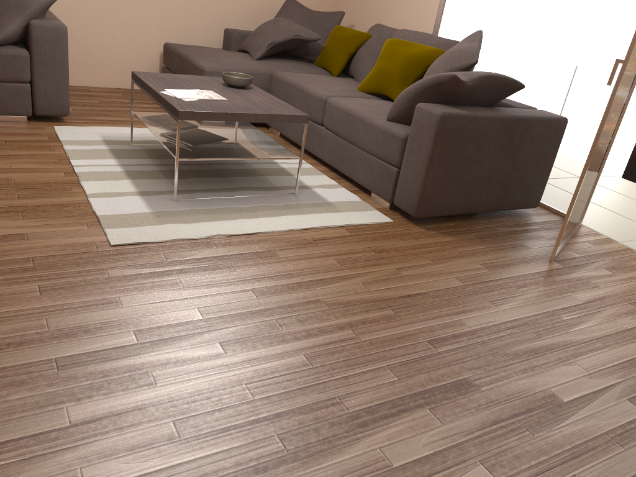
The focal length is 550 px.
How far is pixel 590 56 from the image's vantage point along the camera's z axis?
158 inches

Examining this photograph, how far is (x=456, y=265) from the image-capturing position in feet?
10.4

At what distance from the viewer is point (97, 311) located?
7.25 feet

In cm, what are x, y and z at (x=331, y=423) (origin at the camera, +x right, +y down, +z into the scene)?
(5, 62, 185)

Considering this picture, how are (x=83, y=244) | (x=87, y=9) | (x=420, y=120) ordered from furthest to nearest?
(x=87, y=9) → (x=420, y=120) → (x=83, y=244)

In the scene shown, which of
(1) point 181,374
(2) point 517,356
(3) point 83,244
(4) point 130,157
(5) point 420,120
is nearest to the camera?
(1) point 181,374

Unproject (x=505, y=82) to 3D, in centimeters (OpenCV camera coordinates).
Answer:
(124, -103, 364)

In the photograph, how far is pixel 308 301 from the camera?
254 cm

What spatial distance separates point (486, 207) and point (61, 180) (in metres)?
2.80

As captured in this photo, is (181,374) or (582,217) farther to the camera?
(582,217)

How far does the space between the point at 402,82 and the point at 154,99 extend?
1974 millimetres

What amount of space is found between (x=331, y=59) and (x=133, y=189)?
2.81m

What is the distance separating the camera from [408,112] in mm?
3717

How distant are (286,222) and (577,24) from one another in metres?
2.70

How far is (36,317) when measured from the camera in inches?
83.2

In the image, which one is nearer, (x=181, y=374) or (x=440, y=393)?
(x=181, y=374)

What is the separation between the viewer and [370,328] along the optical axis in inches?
95.4

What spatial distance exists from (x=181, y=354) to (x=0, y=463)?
2.22 feet

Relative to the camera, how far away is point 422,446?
1.82 m

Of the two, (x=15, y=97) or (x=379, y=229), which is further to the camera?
(x=15, y=97)

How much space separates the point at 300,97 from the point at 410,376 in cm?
309

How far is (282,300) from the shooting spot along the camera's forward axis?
99.1 inches

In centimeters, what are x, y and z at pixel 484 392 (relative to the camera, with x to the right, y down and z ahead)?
(64, 60, 214)
